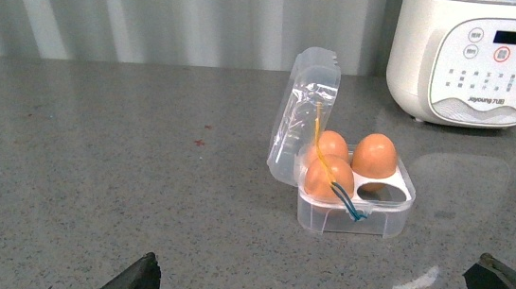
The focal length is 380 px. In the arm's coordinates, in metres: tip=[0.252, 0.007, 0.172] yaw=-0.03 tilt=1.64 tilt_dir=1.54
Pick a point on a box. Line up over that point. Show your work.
Box: pixel (356, 212)
Where the gripper would land: below the image
Gap right in the image ≈ 0.056 m
Gap up in the image ≈ 0.180 m
Image right, in the arm's axes = (cos(yaw), sin(yaw)) = (cos(-0.03), sin(-0.03)) = (1.000, -0.030)
Image up, in the arm's axes = (-sin(yaw), cos(yaw)) = (0.030, 1.000)
Move = gap right × image right + gap up × image up = 0.056 × (1.000, -0.030) + 0.180 × (0.030, 1.000) = (0.061, 0.178) m
Target = tip + move = (0.252, 0.007) + (0.061, 0.178) = (0.313, 0.185) m
Distance to move = √(0.061² + 0.178²) = 0.188 m
Already lined up (within 0.02 m)? 0.188 ≥ 0.02, so no
